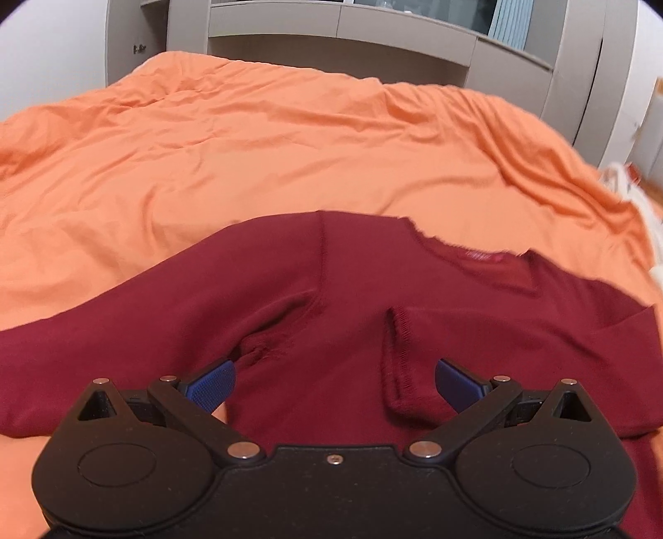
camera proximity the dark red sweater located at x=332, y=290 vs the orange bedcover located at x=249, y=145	the dark red sweater
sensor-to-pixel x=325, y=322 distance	218 mm
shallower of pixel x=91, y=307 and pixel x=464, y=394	pixel x=464, y=394
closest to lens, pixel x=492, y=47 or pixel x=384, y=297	pixel x=384, y=297
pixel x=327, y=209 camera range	348 mm
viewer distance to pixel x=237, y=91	689 mm
